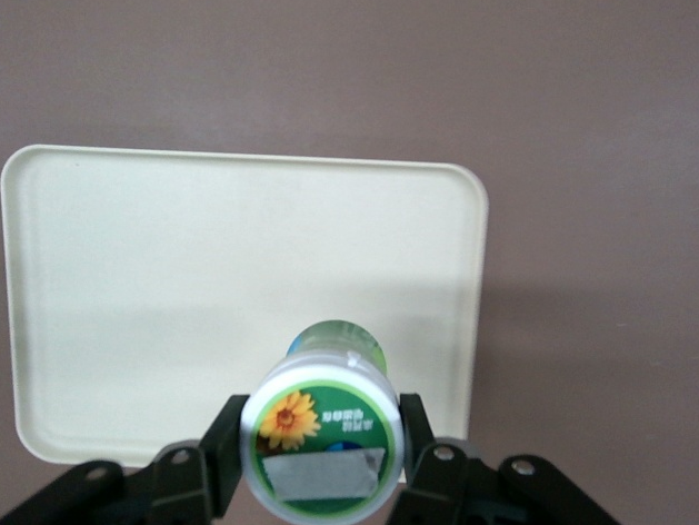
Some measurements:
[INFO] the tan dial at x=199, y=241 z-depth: Not in view.
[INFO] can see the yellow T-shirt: False.
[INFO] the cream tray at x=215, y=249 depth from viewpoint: 352 mm.
